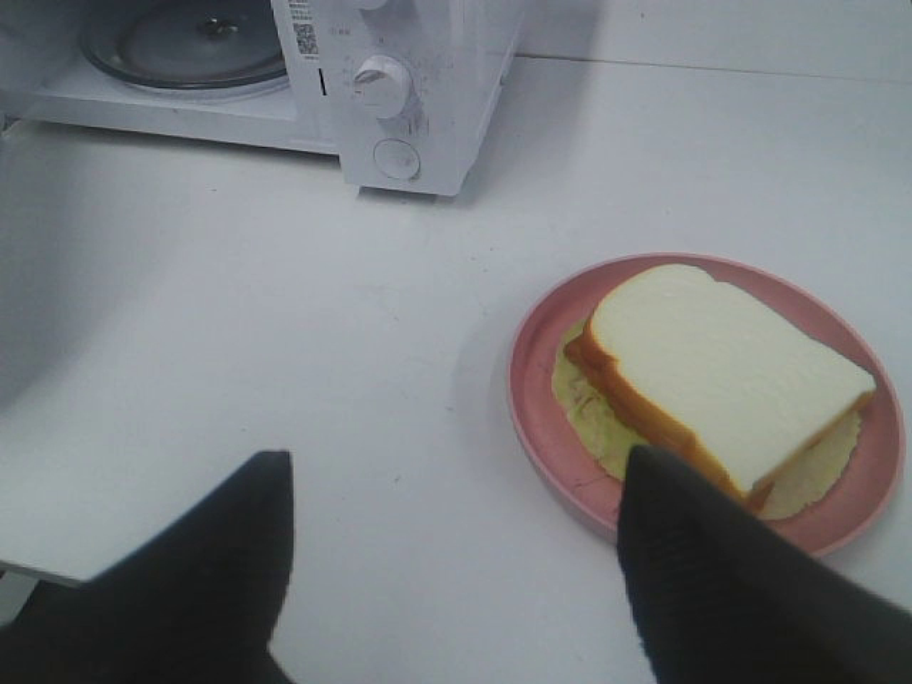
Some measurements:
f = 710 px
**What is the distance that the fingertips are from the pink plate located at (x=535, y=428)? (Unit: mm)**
My estimate: 293 mm.

